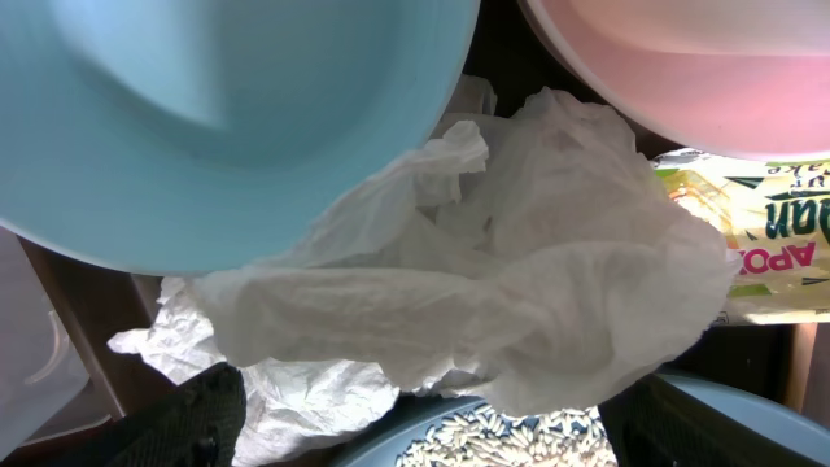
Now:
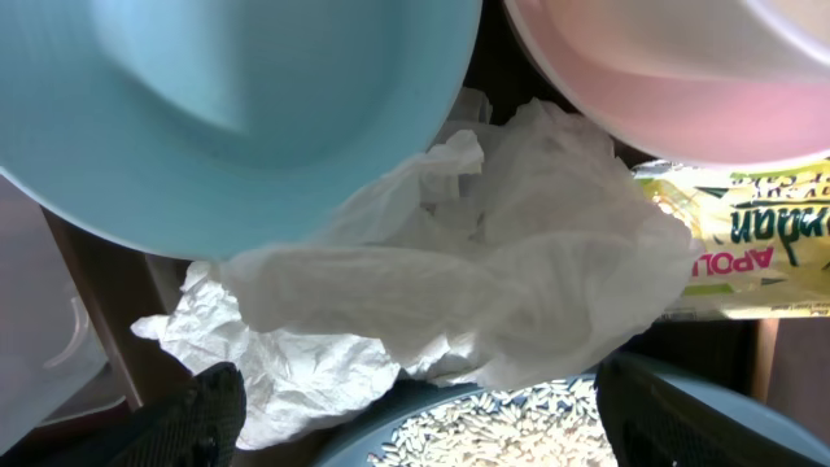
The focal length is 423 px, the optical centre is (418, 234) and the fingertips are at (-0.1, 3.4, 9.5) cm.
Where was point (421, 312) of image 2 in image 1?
[423, 341]
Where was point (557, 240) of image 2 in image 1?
[576, 253]
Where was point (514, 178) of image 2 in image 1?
[524, 179]
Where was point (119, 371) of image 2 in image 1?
[103, 388]
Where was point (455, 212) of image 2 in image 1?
[458, 216]
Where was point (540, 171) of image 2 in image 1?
[553, 171]
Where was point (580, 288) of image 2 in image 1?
[601, 307]
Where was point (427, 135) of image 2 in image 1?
[423, 129]
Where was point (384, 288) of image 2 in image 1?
[381, 316]
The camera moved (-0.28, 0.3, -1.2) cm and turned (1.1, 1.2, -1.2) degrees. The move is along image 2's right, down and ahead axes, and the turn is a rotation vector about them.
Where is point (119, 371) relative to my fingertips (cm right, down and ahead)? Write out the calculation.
Match in image 1: (103, 388)
Lens distortion: small
With the camera's turn undone = (103, 388) rotated by (-1.1, -1.2, 1.2) degrees = (83, 393)
Disparity in x = 83 − 119 = -36 px
Pixels from centre = 83 − 418 = -335 px
Depth = (focal length × move right − pixels from centre × move ahead) / disparity = (423 × (-0.28) − (-335) × (-1.2)) / (-36) = (-118.44 − 402) / (-36) = -520.44 / (-36) = 14.5 cm
Right of the camera = (x − centre x) × depth / focal length = (119 − 418) × 14.5 / 423 = -10.2 cm
Down from the camera = (y − centre y) × depth / focal length = (371 − 234) × 14.5 / 423 = 4.7 cm
Offset = (right, down, depth) − fingertips = (-10.2, 4.7, 14.5) − (-0.1, 3.4, 9.5) = (-10.1, 1.3, 5.0) cm
Would the fingertips close on that exact spot? no
